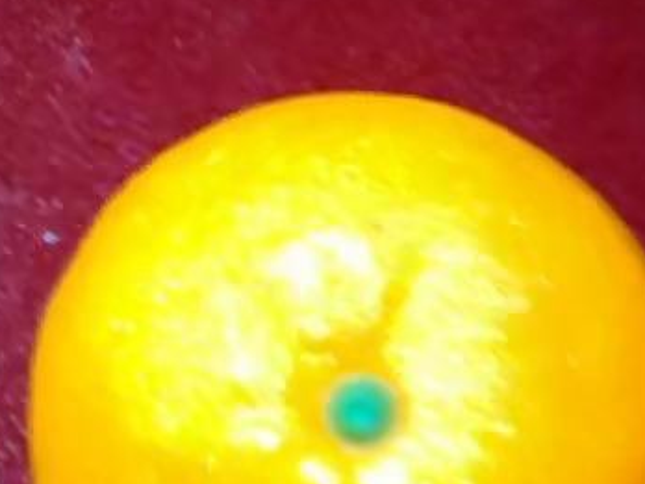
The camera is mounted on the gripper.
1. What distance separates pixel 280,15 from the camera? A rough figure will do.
18 centimetres
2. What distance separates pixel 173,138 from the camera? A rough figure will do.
17 centimetres
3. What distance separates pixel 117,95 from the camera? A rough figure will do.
17 centimetres
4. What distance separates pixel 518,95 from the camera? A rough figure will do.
18 centimetres
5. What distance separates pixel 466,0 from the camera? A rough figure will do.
18 centimetres
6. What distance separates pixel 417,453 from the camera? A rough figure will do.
10 centimetres
